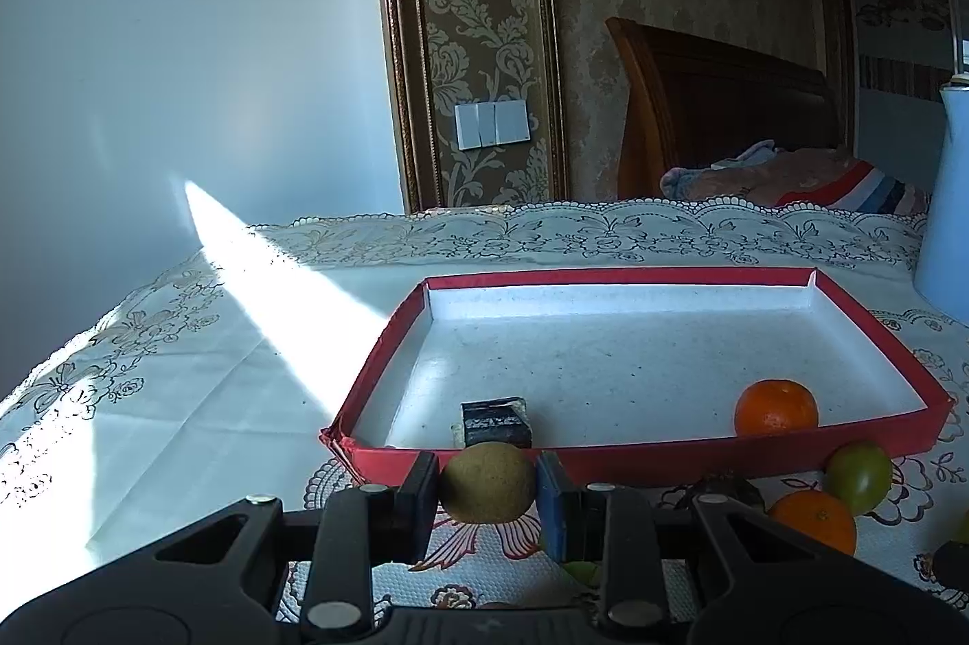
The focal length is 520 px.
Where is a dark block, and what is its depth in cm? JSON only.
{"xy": [496, 425], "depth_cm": 22.1}
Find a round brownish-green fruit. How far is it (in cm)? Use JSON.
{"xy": [489, 483], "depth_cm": 13.8}
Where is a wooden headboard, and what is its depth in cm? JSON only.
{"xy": [719, 104], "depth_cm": 130.0}
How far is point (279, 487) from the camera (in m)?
0.24
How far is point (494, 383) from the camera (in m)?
0.31
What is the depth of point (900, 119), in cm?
227.6
